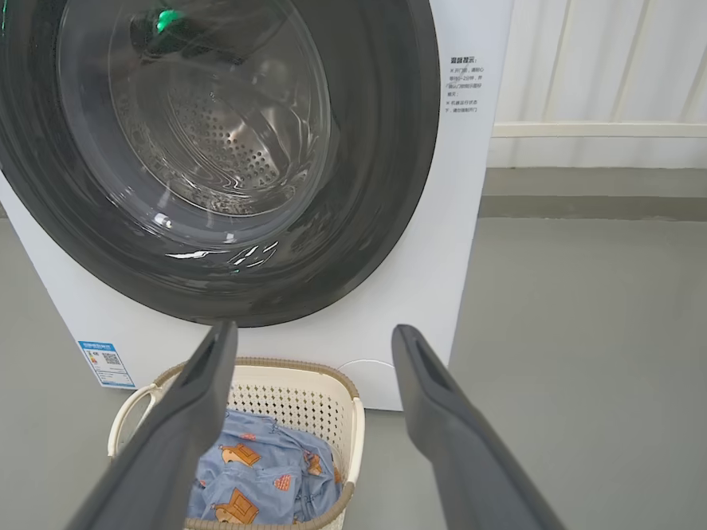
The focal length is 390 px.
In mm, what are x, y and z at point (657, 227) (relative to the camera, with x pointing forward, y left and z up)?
(1107, -783, 97)

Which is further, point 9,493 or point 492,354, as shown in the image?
point 492,354

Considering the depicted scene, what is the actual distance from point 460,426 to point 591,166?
4.699 feet

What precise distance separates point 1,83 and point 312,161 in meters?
0.322

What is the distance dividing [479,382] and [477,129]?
1.421 ft

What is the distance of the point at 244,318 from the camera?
0.457 metres

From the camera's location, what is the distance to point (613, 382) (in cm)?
66.1

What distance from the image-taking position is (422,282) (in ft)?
1.499

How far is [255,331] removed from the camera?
516 mm

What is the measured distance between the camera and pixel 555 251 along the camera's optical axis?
1004 millimetres

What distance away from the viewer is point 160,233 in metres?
0.449

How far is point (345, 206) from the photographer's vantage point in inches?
15.31

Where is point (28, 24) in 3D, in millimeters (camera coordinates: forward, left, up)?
(319, 300, 225)

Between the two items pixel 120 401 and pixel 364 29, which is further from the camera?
pixel 120 401

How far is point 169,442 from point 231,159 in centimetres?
42.3

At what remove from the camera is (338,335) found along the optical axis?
0.509 m

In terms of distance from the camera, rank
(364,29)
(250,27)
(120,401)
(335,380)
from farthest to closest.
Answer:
1. (120,401)
2. (335,380)
3. (250,27)
4. (364,29)

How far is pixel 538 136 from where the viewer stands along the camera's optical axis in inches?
46.52

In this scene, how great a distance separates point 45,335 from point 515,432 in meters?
0.890

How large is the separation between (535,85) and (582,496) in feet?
3.257

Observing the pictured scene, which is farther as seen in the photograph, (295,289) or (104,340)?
(104,340)

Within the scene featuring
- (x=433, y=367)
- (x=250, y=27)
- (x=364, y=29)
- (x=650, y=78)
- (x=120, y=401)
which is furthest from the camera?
(x=650, y=78)

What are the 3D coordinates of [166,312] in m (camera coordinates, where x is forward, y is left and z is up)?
(0.468, 0.236, -0.060)
